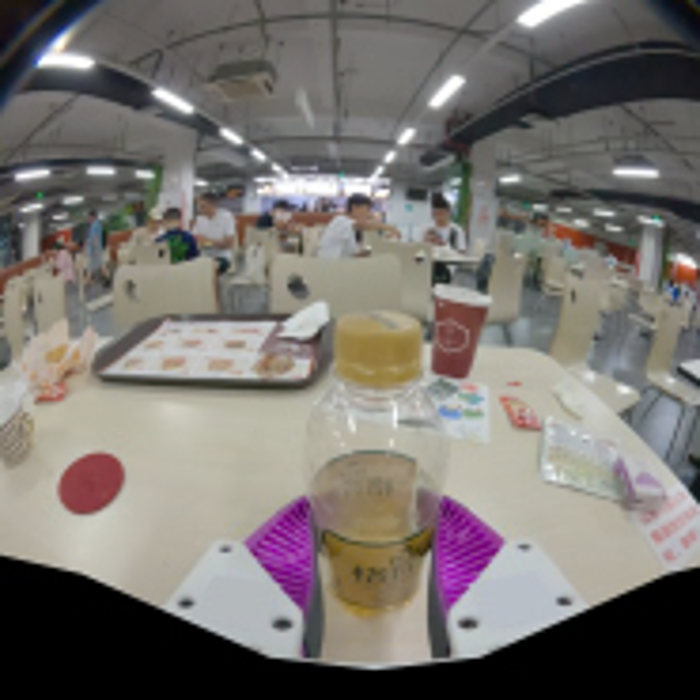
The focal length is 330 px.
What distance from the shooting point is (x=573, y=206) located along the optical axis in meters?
6.24

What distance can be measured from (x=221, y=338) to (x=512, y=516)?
0.53 metres

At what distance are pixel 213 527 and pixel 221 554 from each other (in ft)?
0.56

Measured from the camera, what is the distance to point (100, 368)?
0.43 meters

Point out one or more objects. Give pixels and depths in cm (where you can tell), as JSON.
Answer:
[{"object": "red cup", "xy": [459, 327], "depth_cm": 44.3}, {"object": "tray", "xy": [210, 350], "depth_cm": 52.2}, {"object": "clear glass", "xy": [380, 346]}, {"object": "small clear measuring cup", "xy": [368, 561]}, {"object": "round red coaster", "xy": [92, 482]}, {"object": "white table", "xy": [179, 459], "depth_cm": 28.6}]

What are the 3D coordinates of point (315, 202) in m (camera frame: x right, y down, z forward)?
(-0.872, -3.577, 7.437)

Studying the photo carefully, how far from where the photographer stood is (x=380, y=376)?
0.300 ft

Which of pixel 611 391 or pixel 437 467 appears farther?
pixel 611 391

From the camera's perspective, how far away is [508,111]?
10.698ft

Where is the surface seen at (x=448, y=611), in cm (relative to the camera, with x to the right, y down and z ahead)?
(2.3, 6.4, 6.0)

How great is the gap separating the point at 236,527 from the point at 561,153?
7.17 m

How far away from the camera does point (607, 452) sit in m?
0.30

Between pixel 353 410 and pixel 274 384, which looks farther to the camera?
pixel 274 384

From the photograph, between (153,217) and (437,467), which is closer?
(437,467)

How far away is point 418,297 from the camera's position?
1728 millimetres

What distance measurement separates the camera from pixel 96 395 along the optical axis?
0.38 metres

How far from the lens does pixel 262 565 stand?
3.19 inches

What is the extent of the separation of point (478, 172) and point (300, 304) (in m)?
6.61
